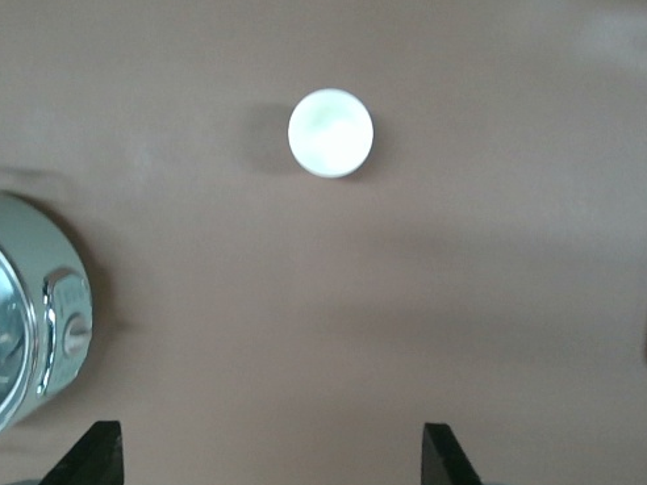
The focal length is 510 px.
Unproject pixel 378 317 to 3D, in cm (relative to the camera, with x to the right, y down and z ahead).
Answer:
(6.1, 8.4, 57.2)

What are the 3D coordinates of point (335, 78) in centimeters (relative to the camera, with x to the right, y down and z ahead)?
(1.3, -17.5, 54.8)

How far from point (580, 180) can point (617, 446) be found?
31.4 cm

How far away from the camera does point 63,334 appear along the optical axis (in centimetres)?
45.8

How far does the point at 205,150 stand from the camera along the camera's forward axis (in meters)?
0.548

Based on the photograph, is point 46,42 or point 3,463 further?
point 3,463

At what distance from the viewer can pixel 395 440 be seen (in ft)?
1.918

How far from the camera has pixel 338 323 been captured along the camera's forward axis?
570mm

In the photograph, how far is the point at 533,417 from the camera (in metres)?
0.590

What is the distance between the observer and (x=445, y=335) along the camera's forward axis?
0.577 meters

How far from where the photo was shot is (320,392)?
1.887 feet

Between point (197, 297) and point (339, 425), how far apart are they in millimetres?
218

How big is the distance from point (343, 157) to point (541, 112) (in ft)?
0.788

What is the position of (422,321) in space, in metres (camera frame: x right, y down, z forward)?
(0.111, 0.089, 0.575)

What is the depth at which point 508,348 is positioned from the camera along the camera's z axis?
582mm

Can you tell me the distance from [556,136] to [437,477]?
519 mm

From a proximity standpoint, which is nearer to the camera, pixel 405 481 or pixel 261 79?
pixel 261 79

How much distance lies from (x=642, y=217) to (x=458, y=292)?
0.220m

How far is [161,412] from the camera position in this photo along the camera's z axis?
568 millimetres

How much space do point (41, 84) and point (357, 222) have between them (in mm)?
368
